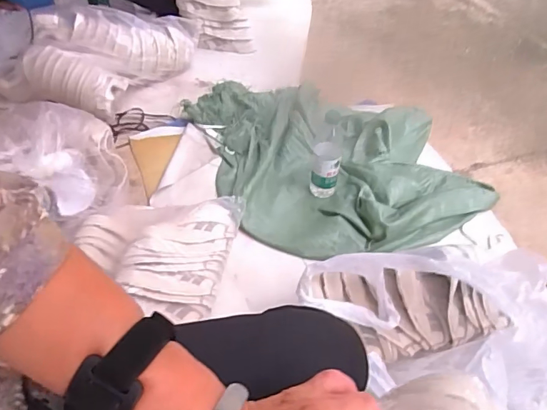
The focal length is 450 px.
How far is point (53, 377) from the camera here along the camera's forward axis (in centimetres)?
24.1

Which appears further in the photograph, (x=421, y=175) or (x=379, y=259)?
(x=421, y=175)

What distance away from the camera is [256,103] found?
48.23 inches

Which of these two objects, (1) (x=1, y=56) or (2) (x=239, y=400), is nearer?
(2) (x=239, y=400)

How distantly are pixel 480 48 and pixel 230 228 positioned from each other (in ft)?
4.523

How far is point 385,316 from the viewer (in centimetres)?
71.3

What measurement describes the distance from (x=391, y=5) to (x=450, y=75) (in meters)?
0.540

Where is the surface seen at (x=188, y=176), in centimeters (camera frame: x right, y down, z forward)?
(-21.0, -7.2, 111.6)

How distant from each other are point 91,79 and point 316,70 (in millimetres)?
728

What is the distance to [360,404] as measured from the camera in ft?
0.936

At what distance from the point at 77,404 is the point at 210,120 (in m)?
1.023

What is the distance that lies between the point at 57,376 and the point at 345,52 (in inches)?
61.91

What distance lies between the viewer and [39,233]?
0.817ft

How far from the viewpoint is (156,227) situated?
0.777m

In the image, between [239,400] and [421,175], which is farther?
[421,175]

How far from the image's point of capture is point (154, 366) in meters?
0.246

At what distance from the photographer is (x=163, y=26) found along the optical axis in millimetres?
1355

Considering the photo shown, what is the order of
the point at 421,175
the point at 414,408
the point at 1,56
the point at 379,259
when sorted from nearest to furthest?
1. the point at 414,408
2. the point at 379,259
3. the point at 421,175
4. the point at 1,56

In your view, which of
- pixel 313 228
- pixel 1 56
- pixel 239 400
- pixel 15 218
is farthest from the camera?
pixel 1 56

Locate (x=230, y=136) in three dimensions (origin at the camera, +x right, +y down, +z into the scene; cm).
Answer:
(-11.3, -18.1, 117.9)

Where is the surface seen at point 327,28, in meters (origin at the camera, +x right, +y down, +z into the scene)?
(0.209, -0.685, 1.741)

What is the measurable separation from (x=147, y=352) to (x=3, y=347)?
73 mm

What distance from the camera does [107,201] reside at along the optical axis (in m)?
0.866
